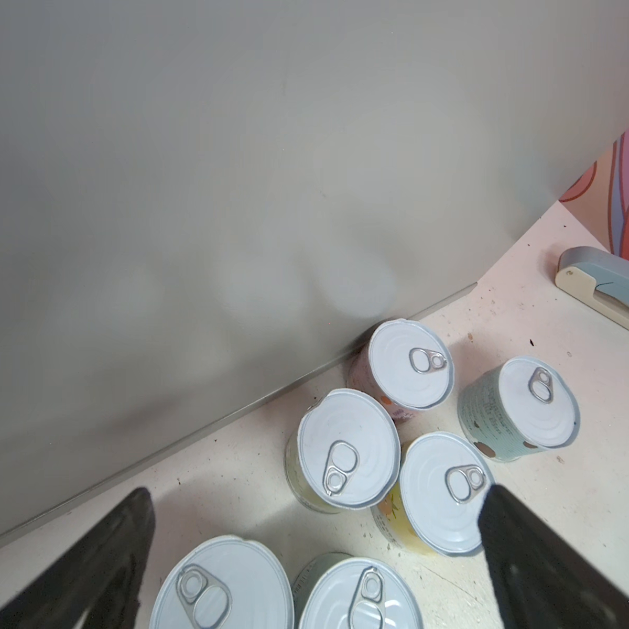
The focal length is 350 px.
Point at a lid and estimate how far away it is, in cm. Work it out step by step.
Location: (224, 588)
Edge pixels: (164, 582), (288, 582)
Apparent size = 288 - 164 = 124 px
True size ≈ 6.7 cm
Distance from the camera = focal length × true size / apparent size = 350 × 6.7 / 124 = 18.9 cm
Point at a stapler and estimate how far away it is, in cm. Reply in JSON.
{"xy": [626, 291], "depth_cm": 42.1}
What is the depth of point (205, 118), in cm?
7.7
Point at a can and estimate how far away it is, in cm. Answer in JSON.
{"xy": [518, 409], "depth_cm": 28.8}
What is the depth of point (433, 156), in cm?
14.0
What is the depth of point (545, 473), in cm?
33.2
